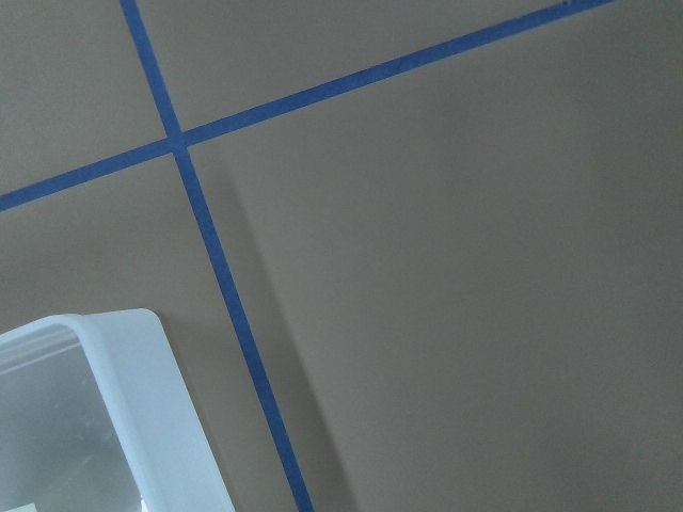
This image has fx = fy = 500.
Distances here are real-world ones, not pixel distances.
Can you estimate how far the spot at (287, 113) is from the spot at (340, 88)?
3.8 centimetres
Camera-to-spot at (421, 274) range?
32.3 centimetres
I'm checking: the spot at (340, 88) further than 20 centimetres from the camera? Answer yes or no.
Yes
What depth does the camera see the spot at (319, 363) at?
32.7 centimetres
